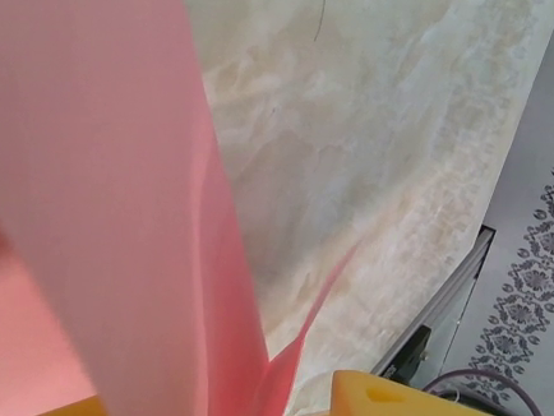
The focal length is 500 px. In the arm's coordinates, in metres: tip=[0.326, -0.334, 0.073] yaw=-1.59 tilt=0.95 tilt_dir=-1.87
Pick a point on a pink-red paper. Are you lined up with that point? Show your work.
Pink-red paper: at (26, 18)
Where the gripper would land, going straight down: (101, 274)
Offset right in the image: about 0.001 m
Offset up in the image: about 0.059 m
Image right, in the arm's axes = (cos(yaw), sin(yaw)) = (cos(-1.59), sin(-1.59)) = (-0.019, -1.000)
Image up, in the arm's axes = (-sin(yaw), cos(yaw)) = (1.000, -0.019)
Move = offset right * image right + offset up * image up = 0.001 * (-0.019, -1.000) + 0.059 * (1.000, -0.019) = (0.059, -0.002) m
Target = tip + move = (0.326, -0.334) + (0.059, -0.002) = (0.385, -0.336) m
Distance to move = sqrt(0.059^2 + (-0.002)^2) = 0.059 m
Lined up (within 0.02 m)? 0.059 >= 0.02, so no
